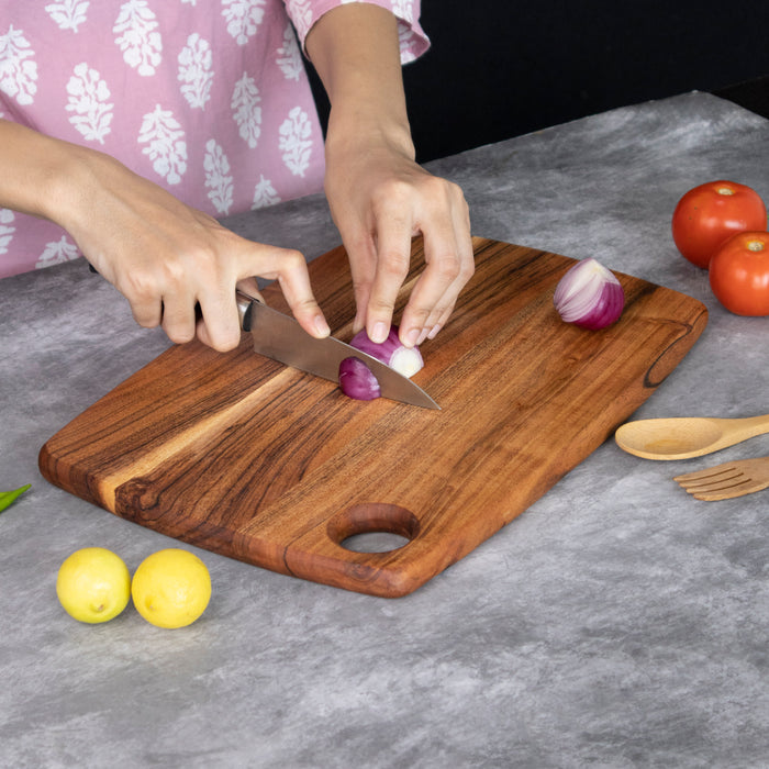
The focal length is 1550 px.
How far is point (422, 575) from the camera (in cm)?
89.7
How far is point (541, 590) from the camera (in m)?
0.891
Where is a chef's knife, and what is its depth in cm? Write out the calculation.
Location: (319, 353)
Edge pixels: (240, 311), (439, 408)
Size in the image = sqrt((439 - 240)**2 + (408 - 311)**2) = 221 px
Physical size ~ 15.2 cm
Distance from the camera = focal length * physical size / size in the image = 1550 * 15.2 / 221 = 106.6 cm
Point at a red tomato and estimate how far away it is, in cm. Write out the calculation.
Location: (714, 218)
Edge pixels: (675, 241), (757, 193)
Size in the image = sqrt((757 - 675)**2 + (241 - 193)**2) = 95 px
Physical size ~ 7.2 cm
Distance from the camera = focal length * physical size / size in the image = 1550 * 7.2 / 95 = 117.5 cm
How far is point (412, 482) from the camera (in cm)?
96.0
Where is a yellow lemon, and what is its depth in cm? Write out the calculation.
Location: (171, 588)
Edge pixels: (138, 612), (204, 564)
Size in the image = sqrt((204 - 138)**2 + (612 - 564)**2) = 82 px
Physical size ~ 4.6 cm
Distance from the camera = focal length * physical size / size in the image = 1550 * 4.6 / 82 = 87.0 cm
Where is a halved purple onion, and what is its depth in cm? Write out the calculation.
Location: (381, 352)
Edge pixels: (340, 385), (416, 347)
Size in the image = sqrt((416 - 340)**2 + (385 - 347)**2) = 85 px
Physical size ~ 5.8 cm
Distance from the camera = focal length * physical size / size in the image = 1550 * 5.8 / 85 = 105.8 cm
